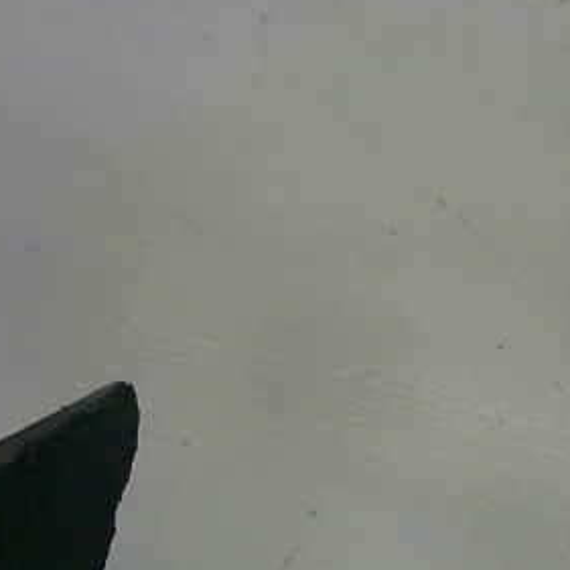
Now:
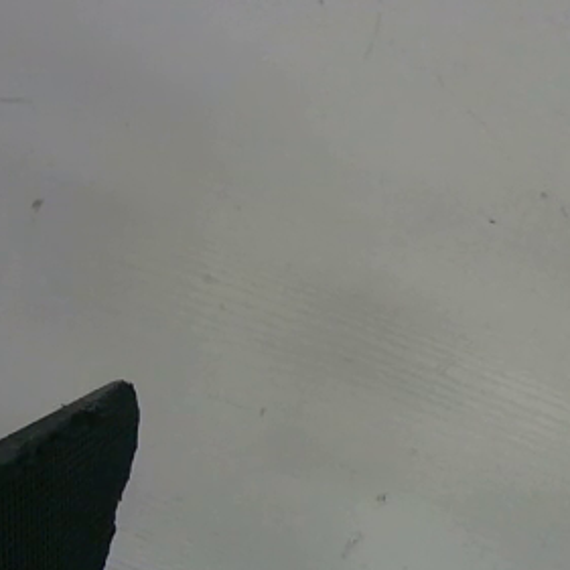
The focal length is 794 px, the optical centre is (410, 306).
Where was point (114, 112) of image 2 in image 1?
[9, 163]
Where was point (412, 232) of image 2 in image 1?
[317, 251]
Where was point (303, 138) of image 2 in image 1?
[200, 171]
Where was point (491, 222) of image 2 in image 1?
[393, 233]
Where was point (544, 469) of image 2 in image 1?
[469, 465]
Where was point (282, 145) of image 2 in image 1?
[181, 179]
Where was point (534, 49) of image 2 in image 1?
[417, 64]
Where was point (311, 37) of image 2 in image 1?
[199, 73]
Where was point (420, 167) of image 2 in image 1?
[319, 187]
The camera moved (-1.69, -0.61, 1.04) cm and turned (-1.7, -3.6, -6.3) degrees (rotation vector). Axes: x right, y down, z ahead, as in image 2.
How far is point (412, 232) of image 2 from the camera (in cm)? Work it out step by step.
Same point in image 1: (317, 251)
Lens distortion: small
Without the rotation = (317, 251) rotated by (1.7, 3.6, 6.3) degrees = (375, 221)
Parallax in x = 375 − 412 = -37 px
Pixels from centre = 375 − 410 = -35 px
Depth = (focal length × move right − pixels from centre × move ahead) / parallax = (794 × (-1.69) − (-35) × 1.04) / (-37) = (-1341.86 − (-36.4)) / (-37) = -1305.46 / (-37) = 35.3 cm
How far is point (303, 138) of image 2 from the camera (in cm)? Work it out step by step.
Same point in image 1: (200, 171)
Lens distortion: small
Without the rotation = (200, 171) rotated by (1.7, 3.6, 6.3) degrees = (269, 129)
Parallax in x = 269 − 303 = -34 px
Pixels from centre = 269 − 410 = -141 px
Depth = (focal length × move right − pixels from centre × move ahead) / parallax = (794 × (-1.69) − (-141) × 1.04) / (-34) = (-1341.86 − (-146.64)) / (-34) = -1195.22 / (-34) = 35.2 cm
